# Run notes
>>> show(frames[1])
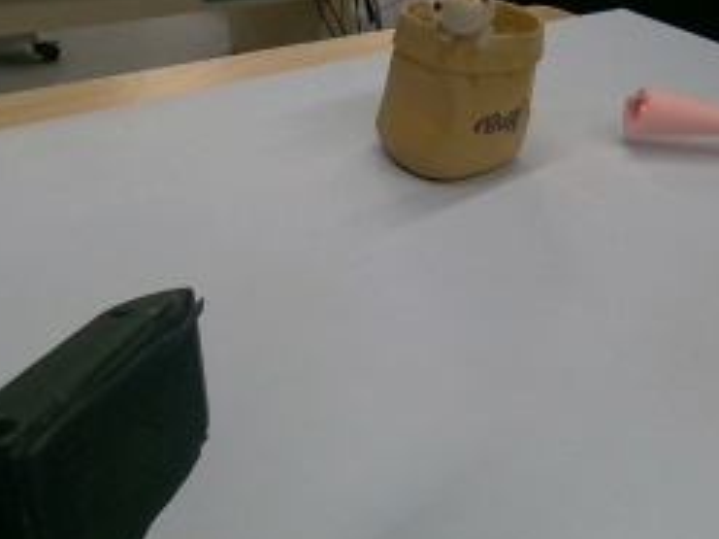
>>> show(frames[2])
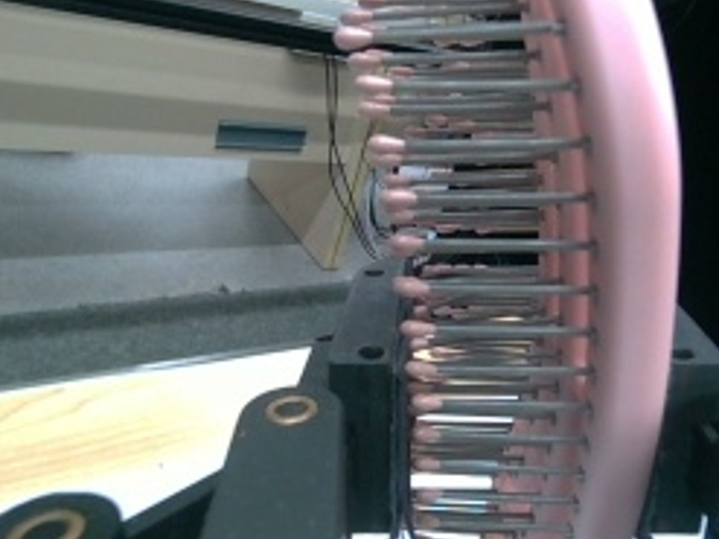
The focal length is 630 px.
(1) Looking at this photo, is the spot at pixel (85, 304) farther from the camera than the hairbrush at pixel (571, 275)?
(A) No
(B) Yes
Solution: B
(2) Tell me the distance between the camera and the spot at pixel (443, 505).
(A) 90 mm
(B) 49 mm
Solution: A
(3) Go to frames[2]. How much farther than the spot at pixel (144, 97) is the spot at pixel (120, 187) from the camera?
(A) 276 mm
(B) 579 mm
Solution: B
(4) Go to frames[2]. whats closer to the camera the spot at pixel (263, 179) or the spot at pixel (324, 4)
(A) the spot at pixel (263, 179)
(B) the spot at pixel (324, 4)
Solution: B
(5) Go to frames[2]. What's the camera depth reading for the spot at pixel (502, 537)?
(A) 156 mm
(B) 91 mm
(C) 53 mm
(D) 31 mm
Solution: B
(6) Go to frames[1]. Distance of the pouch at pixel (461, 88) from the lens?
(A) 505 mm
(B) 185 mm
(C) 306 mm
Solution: C
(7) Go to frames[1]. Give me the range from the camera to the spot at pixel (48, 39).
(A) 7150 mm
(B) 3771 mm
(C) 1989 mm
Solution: C
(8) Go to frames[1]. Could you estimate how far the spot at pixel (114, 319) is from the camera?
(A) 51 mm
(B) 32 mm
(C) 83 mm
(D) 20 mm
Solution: C
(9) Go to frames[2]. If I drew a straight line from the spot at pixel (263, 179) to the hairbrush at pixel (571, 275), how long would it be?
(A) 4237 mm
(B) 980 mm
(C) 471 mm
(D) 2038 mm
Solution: D
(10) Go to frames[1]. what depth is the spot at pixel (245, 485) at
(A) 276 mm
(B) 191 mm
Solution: B
